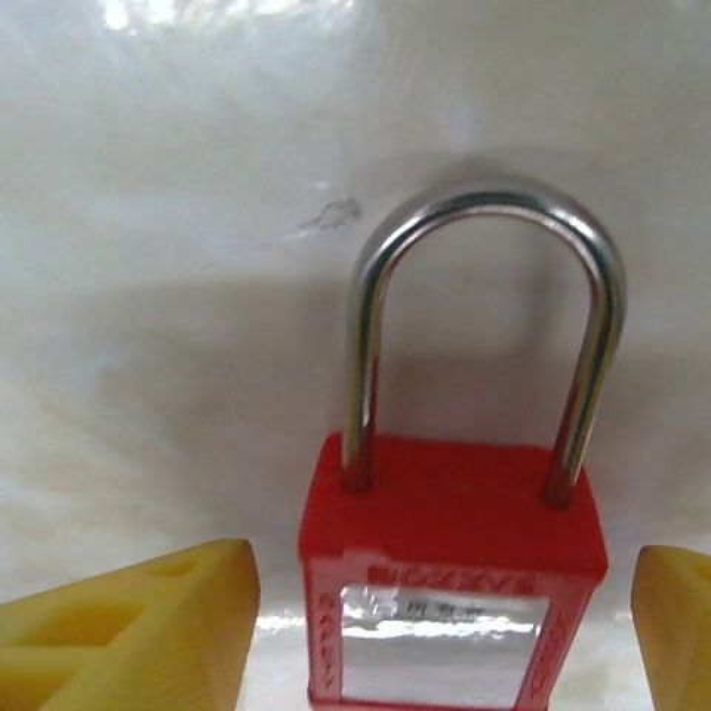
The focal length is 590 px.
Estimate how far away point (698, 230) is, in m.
0.07
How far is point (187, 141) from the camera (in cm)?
6.3
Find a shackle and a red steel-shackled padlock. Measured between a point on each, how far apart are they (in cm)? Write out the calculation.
Shackle: at (520, 199), depth ≈ 5.6 cm
Red steel-shackled padlock: at (452, 578), depth ≈ 7.2 cm
Offset across the image ≈ 4.3 cm
Depth offset = 7.2 − 5.6 = 1.6 cm
Straight-line distance = √(offset across the image² + depth offset²) = √(4.3² + 1.6²) = 4.6 cm
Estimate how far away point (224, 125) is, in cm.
6.2
